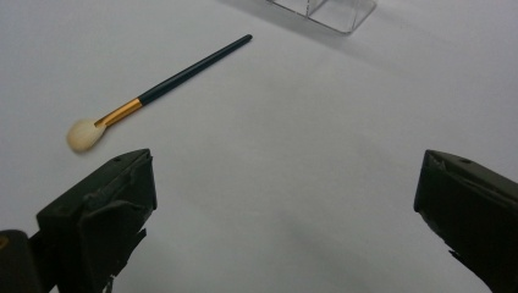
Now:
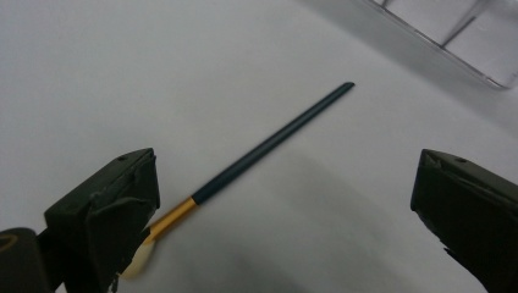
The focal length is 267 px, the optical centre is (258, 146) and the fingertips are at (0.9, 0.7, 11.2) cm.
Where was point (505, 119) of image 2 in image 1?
[348, 49]
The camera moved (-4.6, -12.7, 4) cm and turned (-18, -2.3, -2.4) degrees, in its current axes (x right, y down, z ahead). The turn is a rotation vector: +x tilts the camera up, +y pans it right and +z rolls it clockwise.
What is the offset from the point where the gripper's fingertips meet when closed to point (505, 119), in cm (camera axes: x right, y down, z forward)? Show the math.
Match in image 1: (348, 49)
Lens distortion: small
Corrected for the turn = (348, 49) rotated by (18, 2.3, 2.4) degrees = (386, -60)
Parallax in y = -60 - 119 = -179 px
Pixels from centre = -60 - 146 = -206 px
Depth = (focal length × move down - pixels from centre × move ahead) / parallax = (267 × (-12.7) - (-206) × 4) / (-179) = (-3390.9 - (-824)) / (-179) = -2566.9 / (-179) = 14.3 cm
Right of the camera ≈ 13.4 cm
Down from the camera ≈ -1.5 cm
Offset = (right, down, depth) - fingertips = (13.4, -1.5, 14.3) - (0.9, 0.7, 11.2) = (12.5, -2.2, 3.1) cm
Between the fingers? no
